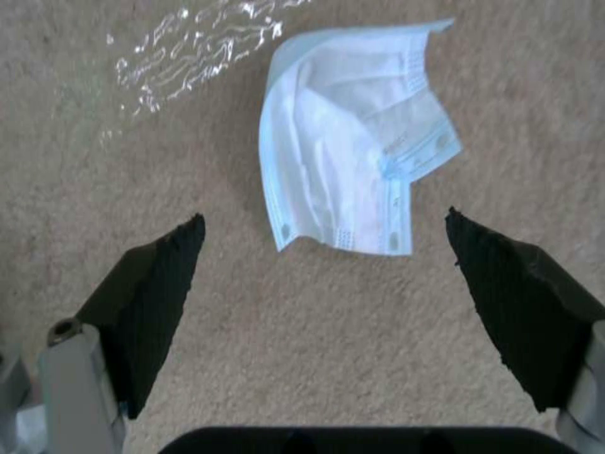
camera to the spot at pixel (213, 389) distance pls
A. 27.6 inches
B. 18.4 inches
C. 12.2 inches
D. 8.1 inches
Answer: D
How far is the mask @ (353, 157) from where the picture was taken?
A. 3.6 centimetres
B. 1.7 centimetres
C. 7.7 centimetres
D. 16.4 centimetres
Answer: D
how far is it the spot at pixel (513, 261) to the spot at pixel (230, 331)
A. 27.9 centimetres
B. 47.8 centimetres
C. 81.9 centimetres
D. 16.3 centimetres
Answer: D
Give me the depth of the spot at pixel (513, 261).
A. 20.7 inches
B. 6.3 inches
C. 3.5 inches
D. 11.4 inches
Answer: C
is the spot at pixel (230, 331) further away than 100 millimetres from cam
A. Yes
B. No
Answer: A
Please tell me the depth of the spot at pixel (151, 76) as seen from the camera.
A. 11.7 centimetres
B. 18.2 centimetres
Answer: B
